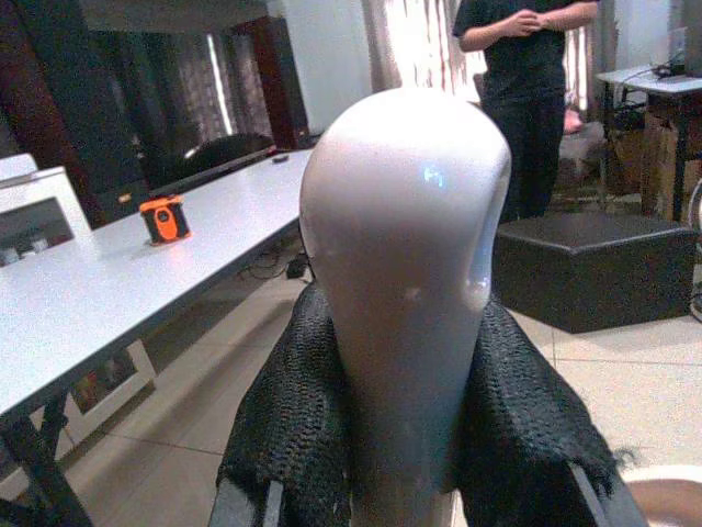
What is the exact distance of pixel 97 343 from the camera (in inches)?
19.55

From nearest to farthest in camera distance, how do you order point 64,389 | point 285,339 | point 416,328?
point 416,328, point 285,339, point 64,389

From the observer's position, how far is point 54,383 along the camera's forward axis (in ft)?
1.444

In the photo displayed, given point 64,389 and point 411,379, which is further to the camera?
point 64,389

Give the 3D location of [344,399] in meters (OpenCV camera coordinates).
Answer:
(-0.001, 0.020, 0.064)

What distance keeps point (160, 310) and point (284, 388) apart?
0.546 m

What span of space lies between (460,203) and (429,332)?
0.018 meters

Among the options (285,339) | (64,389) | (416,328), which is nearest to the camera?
(416,328)

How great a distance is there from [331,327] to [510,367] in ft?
0.089

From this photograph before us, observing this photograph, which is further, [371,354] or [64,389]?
[64,389]

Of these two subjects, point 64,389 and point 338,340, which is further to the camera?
point 64,389

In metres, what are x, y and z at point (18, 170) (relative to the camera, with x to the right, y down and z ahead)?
(-0.895, -0.243, 1.185)

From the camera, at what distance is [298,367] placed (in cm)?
6.5

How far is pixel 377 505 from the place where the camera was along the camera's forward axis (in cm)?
7.5

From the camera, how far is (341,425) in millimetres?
61

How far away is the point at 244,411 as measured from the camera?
6.7 centimetres

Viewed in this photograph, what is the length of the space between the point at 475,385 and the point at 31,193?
1519 mm

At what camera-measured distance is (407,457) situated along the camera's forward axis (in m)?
0.067

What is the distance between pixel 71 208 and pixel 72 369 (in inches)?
42.23

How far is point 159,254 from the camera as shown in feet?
2.597

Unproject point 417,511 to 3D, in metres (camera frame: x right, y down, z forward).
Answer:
(0.010, 0.042, 0.075)

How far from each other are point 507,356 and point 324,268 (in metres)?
0.031

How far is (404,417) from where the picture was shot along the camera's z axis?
63 mm
